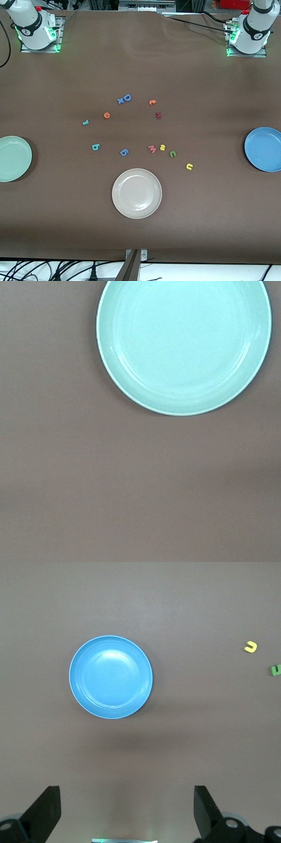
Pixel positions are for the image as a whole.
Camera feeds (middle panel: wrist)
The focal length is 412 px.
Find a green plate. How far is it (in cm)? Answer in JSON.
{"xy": [185, 324], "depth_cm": 48.3}
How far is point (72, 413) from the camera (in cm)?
52.4
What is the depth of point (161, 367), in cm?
49.9
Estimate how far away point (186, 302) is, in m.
0.474
